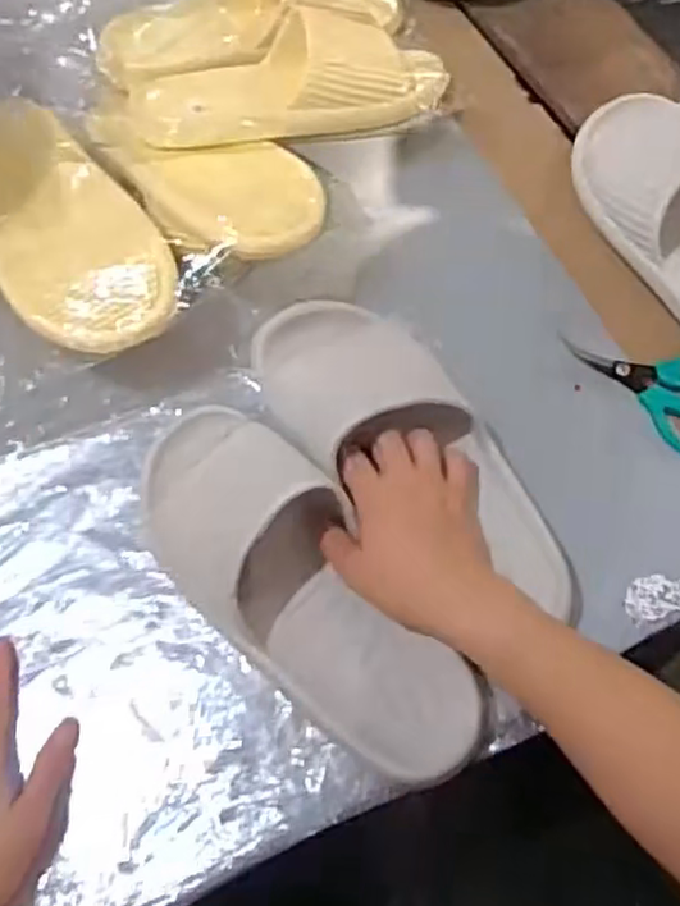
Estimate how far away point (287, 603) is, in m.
0.48
